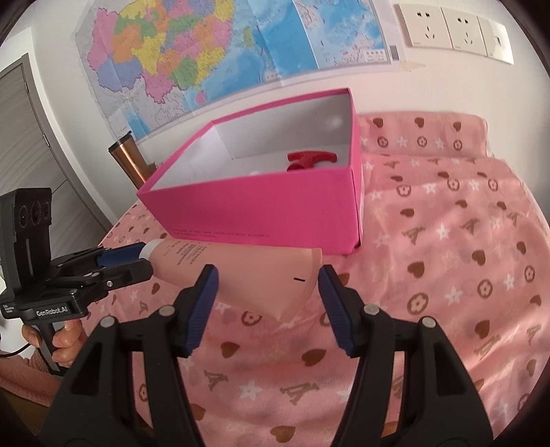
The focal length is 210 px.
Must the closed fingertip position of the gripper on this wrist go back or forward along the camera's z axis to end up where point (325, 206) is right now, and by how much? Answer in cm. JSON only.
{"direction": "forward", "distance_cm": 3.9}

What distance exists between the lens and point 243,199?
0.20 meters

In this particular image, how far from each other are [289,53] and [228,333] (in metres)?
0.43

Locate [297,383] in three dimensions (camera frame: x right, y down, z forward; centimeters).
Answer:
(2.3, 12.6, 12.0)

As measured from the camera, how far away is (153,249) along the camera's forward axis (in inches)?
6.88

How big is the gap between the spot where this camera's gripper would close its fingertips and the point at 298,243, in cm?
9.6

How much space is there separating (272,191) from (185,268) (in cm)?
9.3

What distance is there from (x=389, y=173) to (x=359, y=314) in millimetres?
266

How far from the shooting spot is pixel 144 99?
47.4cm

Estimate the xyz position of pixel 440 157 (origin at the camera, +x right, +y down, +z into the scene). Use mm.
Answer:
(286, -96, 252)

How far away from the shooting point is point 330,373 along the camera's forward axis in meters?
0.12

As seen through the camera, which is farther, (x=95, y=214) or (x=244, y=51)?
(x=95, y=214)

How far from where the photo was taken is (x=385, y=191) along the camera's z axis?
241mm

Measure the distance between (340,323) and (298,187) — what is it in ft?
0.36

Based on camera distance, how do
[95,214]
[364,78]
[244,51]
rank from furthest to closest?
[95,214], [244,51], [364,78]

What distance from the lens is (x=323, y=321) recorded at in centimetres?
15.9

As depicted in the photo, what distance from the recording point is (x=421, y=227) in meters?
0.18

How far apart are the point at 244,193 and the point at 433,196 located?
0.752ft

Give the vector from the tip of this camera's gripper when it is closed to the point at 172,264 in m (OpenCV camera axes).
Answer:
(-0.076, 0.002, 0.024)

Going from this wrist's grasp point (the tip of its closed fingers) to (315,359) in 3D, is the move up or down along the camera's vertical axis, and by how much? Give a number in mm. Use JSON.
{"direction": "down", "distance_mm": 77}

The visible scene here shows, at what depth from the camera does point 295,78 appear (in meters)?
0.33

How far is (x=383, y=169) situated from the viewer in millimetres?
282

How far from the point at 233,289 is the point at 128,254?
5.35 inches

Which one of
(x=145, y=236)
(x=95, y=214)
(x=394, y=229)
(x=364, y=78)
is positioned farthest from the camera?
(x=95, y=214)

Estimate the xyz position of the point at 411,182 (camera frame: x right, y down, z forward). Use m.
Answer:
(0.199, -0.045, 0.238)

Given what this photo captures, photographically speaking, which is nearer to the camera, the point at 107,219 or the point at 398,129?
the point at 398,129

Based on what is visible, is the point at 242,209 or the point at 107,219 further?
the point at 107,219
